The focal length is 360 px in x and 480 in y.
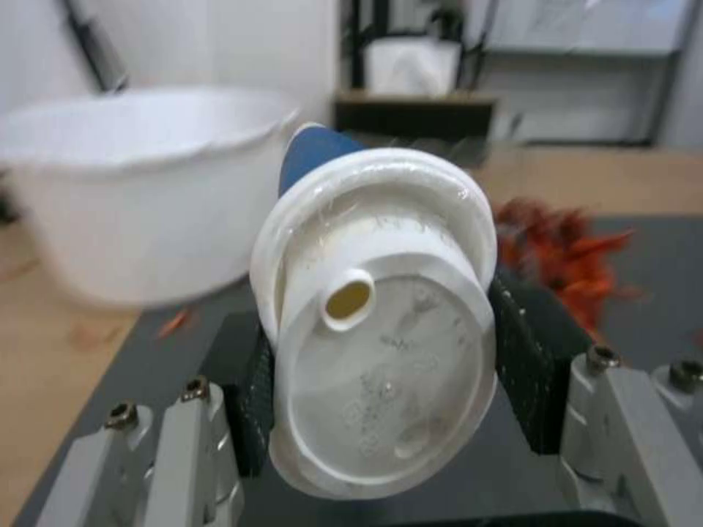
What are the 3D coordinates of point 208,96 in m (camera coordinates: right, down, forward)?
(-0.159, -0.143, 0.395)

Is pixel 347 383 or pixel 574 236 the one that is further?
pixel 574 236

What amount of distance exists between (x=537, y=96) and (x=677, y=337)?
2675 millimetres

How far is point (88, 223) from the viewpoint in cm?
22.3

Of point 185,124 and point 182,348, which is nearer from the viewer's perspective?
point 182,348

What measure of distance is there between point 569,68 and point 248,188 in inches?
113.72

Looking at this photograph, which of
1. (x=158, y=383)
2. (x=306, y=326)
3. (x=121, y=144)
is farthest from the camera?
(x=121, y=144)

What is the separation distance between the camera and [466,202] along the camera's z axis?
0.326 feet

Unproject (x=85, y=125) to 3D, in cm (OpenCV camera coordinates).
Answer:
(-25.4, -10.2, 33.7)

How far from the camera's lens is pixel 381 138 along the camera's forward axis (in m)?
0.491

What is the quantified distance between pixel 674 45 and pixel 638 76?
8.55 inches

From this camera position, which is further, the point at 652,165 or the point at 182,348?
the point at 652,165

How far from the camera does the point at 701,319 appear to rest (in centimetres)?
27.1

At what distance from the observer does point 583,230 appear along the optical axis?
0.311m

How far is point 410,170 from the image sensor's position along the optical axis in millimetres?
94

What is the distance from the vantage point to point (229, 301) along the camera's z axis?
276 mm

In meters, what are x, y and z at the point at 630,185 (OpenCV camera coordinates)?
(0.397, -0.088, 0.501)

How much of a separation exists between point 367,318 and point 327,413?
0.026 m

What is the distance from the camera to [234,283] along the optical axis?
0.965 ft

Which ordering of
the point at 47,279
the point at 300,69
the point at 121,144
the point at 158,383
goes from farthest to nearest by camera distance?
the point at 300,69
the point at 121,144
the point at 47,279
the point at 158,383

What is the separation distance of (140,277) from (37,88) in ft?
1.599

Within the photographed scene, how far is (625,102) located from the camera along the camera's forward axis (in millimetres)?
2591

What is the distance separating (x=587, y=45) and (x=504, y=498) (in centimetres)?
276.3
